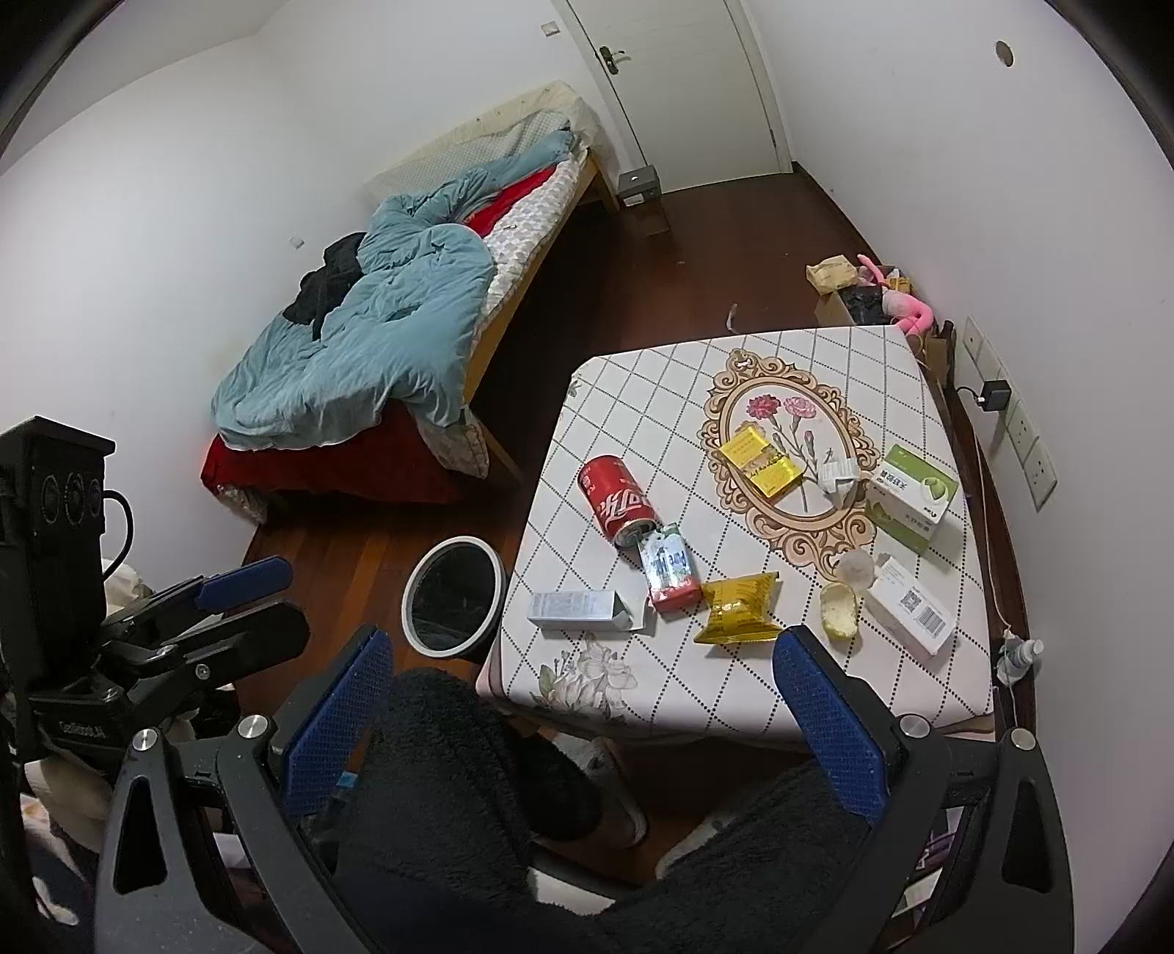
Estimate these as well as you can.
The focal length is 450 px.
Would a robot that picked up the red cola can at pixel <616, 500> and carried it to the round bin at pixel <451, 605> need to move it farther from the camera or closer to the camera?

Farther

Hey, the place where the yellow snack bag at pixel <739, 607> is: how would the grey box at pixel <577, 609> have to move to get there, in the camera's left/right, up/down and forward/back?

Right: 0.150 meters, up: 0.019 meters and back: 0.084 meters

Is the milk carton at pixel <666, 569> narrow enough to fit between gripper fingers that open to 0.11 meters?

Yes

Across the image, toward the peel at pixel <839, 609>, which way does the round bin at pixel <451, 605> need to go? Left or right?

Right

